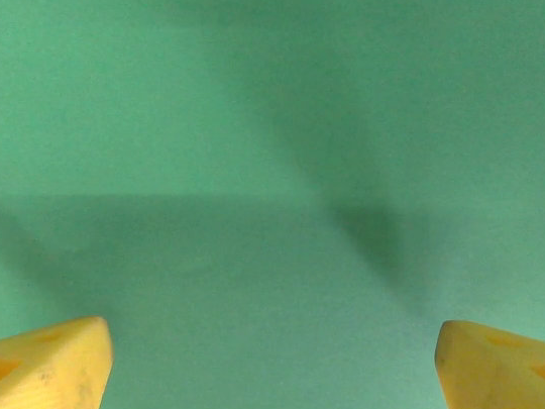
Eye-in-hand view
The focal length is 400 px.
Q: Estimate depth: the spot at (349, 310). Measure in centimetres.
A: Close to 9.5 centimetres.
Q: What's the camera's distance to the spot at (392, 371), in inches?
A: About 4.1 inches from the camera.
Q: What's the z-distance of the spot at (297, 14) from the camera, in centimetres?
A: Close to 6.8 centimetres.
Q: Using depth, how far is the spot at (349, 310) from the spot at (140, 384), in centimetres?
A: 5.9 centimetres
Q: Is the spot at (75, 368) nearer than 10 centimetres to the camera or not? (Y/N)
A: Y
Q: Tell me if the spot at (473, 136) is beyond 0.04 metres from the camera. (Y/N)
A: Y
